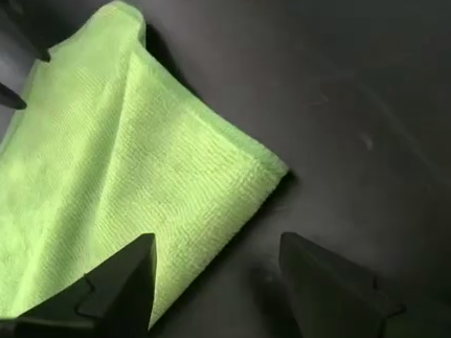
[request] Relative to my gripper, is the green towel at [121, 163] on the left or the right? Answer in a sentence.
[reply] With the gripper as reference, the green towel at [121, 163] sits to the left.
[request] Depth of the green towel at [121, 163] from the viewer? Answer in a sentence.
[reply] The green towel at [121, 163] has a depth from the camera of 178 millimetres.
